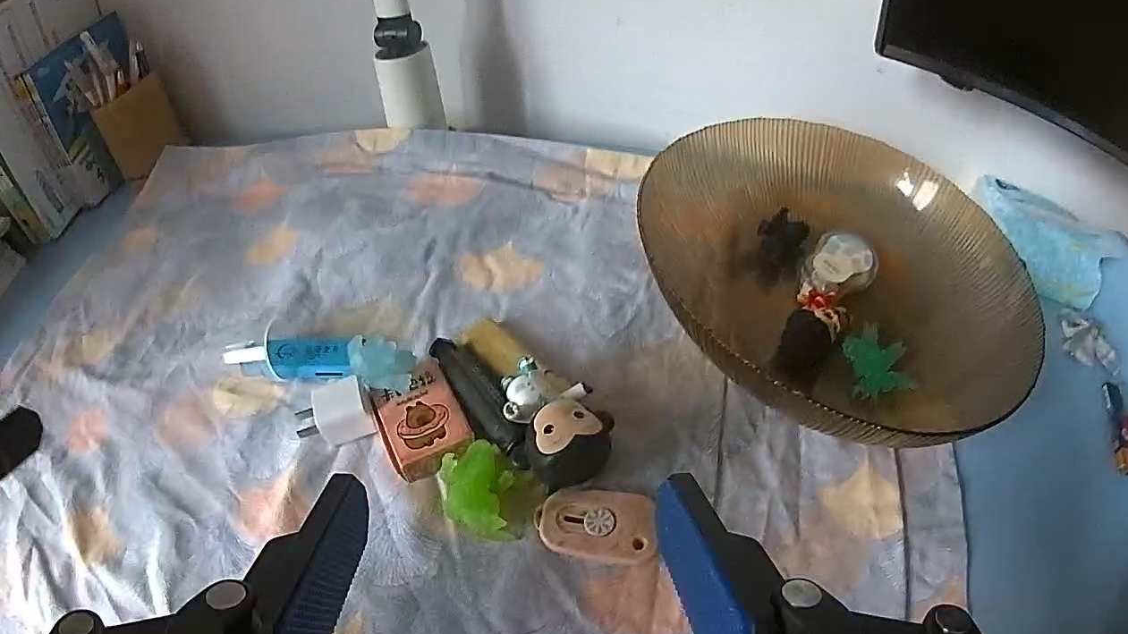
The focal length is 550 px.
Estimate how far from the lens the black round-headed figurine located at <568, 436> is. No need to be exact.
~9 inches
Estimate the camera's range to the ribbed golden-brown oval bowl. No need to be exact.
~11 inches
